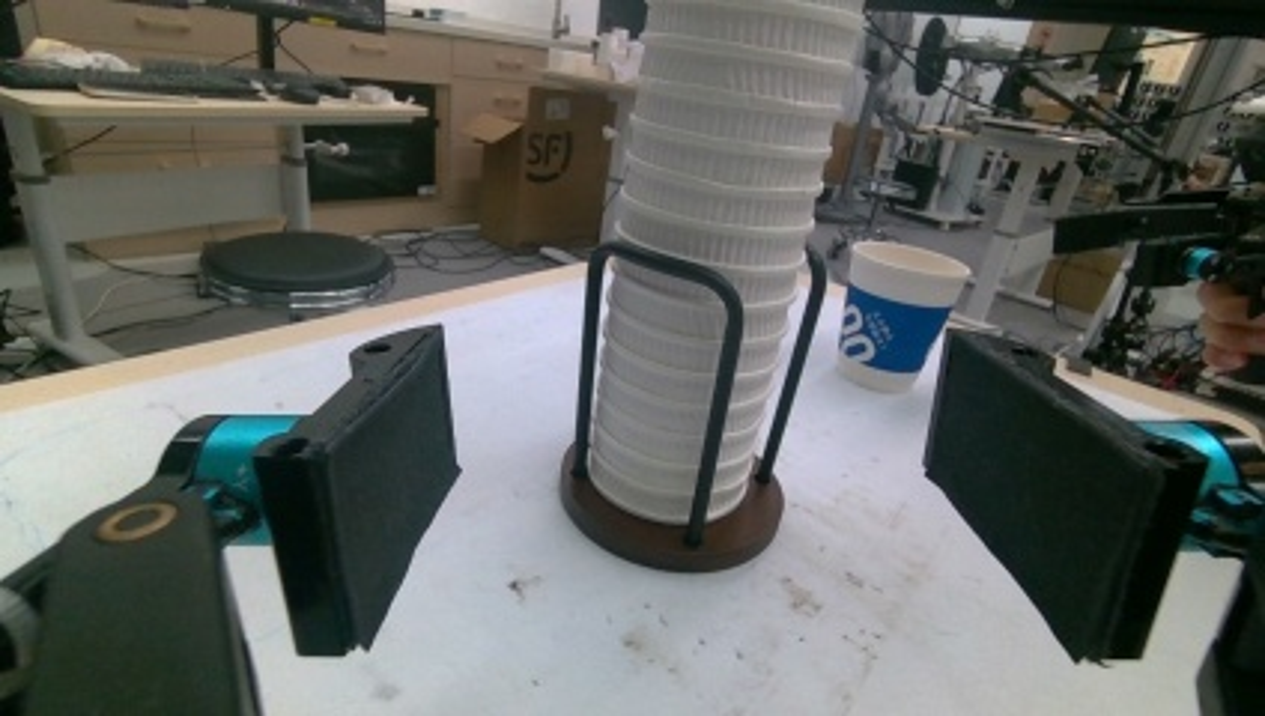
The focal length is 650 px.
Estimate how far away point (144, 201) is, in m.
1.62
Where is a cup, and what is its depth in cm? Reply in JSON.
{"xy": [908, 278], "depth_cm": 42.0}
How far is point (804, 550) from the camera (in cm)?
29.4
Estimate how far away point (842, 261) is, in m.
3.41
